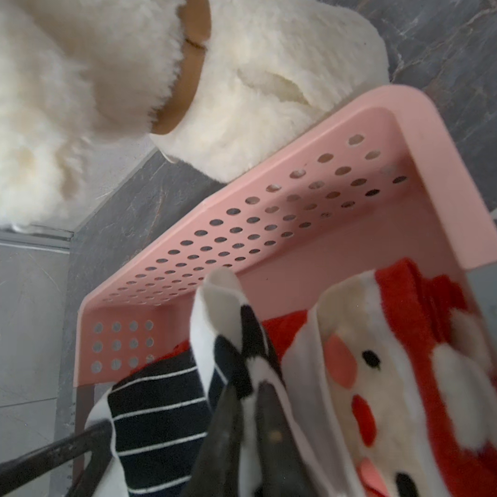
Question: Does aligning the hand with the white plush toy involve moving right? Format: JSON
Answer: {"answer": false}

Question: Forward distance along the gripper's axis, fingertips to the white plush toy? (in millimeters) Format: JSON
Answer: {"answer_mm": 73}

